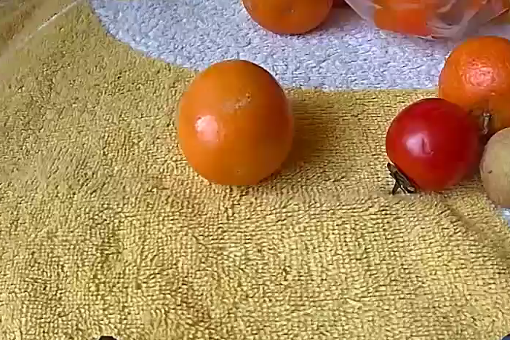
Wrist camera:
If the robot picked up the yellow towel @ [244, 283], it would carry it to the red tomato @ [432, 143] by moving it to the right in the frame.
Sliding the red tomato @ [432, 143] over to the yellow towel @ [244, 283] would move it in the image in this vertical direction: down.
